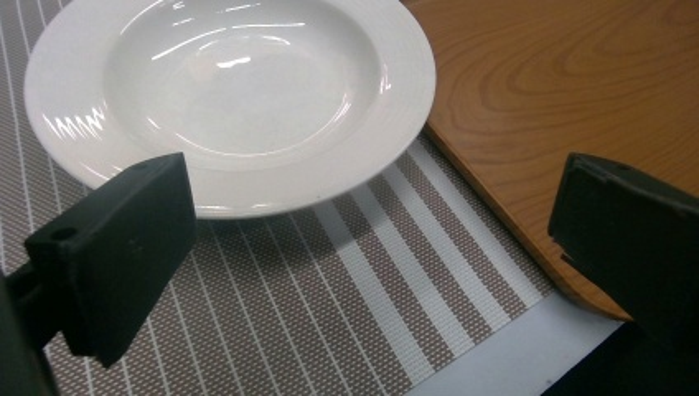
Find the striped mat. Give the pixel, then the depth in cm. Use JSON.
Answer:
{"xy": [345, 289], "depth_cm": 16.7}

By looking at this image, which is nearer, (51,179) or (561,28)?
(51,179)

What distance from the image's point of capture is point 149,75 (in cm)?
21.3

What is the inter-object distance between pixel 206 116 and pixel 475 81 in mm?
176

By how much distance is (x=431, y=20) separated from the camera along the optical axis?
0.275 metres

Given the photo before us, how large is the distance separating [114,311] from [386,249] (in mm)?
132

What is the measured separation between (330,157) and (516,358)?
124mm

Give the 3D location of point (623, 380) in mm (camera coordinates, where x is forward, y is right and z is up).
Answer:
(159, 123, -81)

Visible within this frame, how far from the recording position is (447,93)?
9.30 inches

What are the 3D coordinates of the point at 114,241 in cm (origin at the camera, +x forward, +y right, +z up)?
(6.0, -4.0, -0.7)

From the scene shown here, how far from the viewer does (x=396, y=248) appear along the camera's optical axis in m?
0.180

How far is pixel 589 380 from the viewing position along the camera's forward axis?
0.158 meters

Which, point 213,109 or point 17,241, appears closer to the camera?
point 17,241

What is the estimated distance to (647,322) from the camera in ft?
0.222

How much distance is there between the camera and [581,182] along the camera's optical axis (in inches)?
3.06

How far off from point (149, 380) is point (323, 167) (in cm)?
11.2

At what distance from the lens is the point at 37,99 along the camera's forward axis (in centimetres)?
16.7

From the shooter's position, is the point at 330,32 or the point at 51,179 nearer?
the point at 51,179
